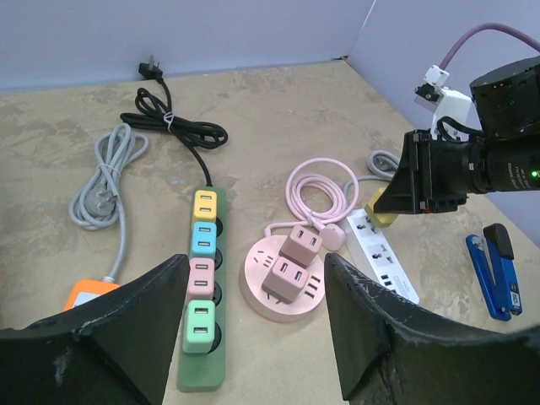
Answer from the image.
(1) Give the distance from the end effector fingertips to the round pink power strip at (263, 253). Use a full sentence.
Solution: From the end effector fingertips to the round pink power strip at (263, 253) it is 10.7 in.
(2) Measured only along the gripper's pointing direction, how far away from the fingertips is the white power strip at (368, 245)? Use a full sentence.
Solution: For the fingertips to be even with the white power strip at (368, 245), the arm must advance 7.6 in.
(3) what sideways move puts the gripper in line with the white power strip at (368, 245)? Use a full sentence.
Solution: The side offset from the fingertips to the white power strip at (368, 245) works out to 5.7 in right.
